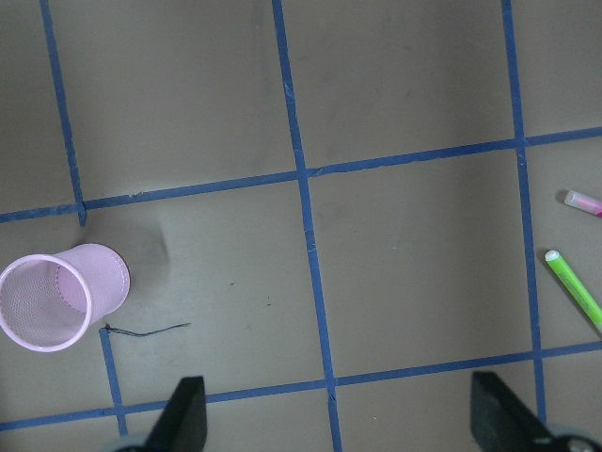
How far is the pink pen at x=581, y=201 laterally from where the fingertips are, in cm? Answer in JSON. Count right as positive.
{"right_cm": 28.9}
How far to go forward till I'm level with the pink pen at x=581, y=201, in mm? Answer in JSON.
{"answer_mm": 321}
